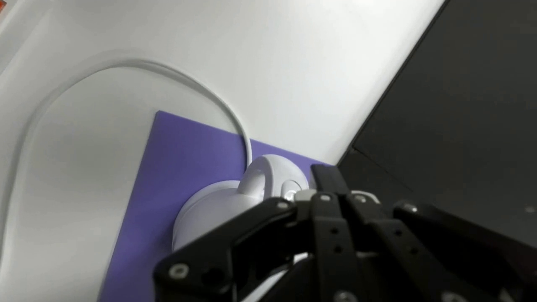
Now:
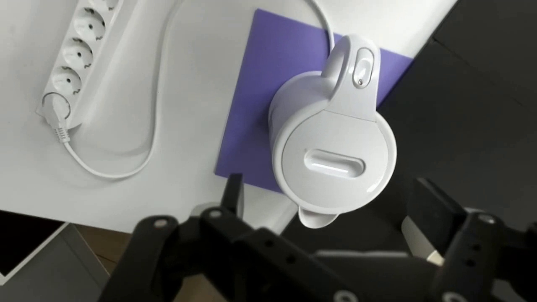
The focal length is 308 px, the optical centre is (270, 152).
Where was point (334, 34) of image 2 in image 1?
[251, 140]
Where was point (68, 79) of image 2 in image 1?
out of view
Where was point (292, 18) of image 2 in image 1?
[202, 122]
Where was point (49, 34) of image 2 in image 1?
out of view
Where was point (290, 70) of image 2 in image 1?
[200, 180]
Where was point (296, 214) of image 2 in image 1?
out of view
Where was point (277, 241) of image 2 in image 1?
on the gripper
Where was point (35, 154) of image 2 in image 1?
out of view
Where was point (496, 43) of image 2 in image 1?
[410, 152]
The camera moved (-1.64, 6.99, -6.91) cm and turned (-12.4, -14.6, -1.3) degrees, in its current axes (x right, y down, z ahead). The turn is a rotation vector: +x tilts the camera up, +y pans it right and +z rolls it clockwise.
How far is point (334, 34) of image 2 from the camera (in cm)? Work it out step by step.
In image 1: (251, 140)
Lens distortion: small
With the camera's turn undone = (251, 140) rotated by (12.4, 14.6, 1.3) degrees = (332, 71)
Disparity in y = 71 − 34 = 37 px
Pixels from centre = 71 − 152 = -81 px
Depth = (focal length × move down − pixels from centre × move ahead) / disparity = (308 × 6.99 − (-81) × (-6.91)) / 37 = (2152.92 − 559.71) / 37 = 1593.21 / 37 = 43.1 cm
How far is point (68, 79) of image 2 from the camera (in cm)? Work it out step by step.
In image 1: out of view, so can't triangulate
Depth ≈ 42.5 cm
